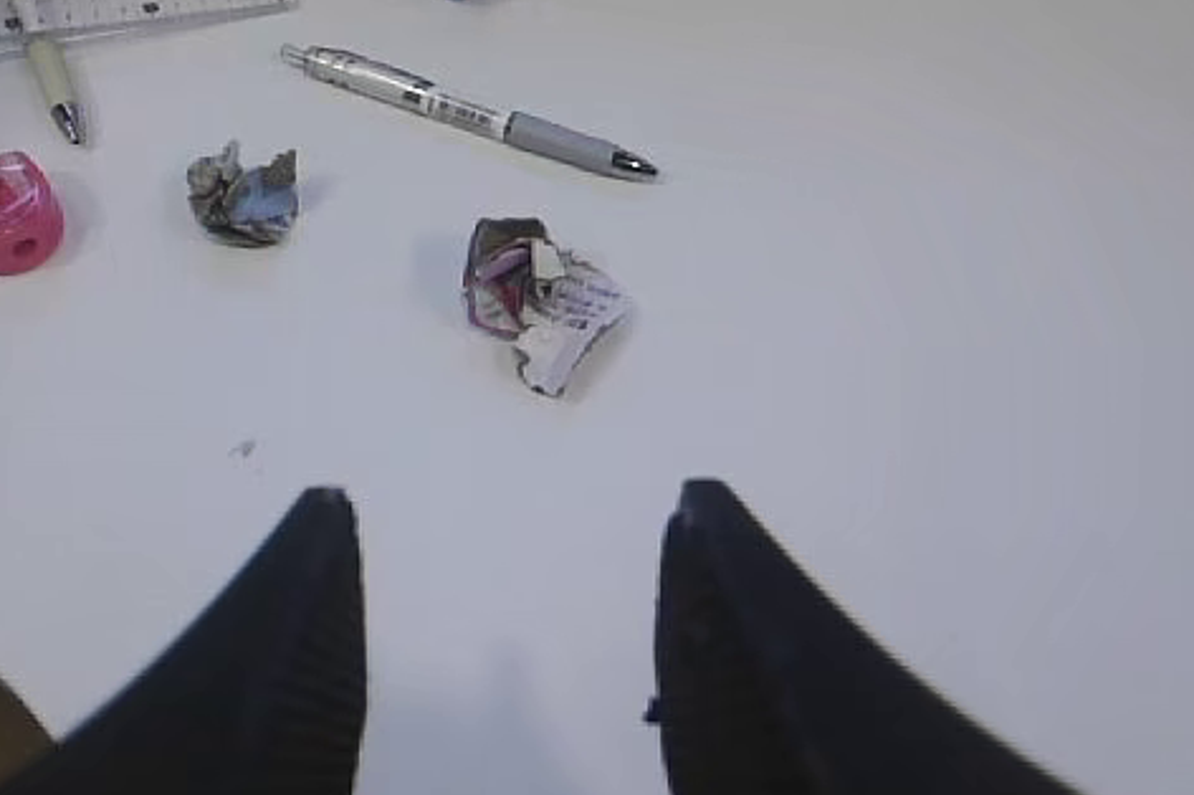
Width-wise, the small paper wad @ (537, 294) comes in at 3 centimeters.
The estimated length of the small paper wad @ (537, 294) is 5 centimeters.
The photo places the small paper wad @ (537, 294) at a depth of 39 centimeters.
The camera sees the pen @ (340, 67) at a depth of 46 centimeters.
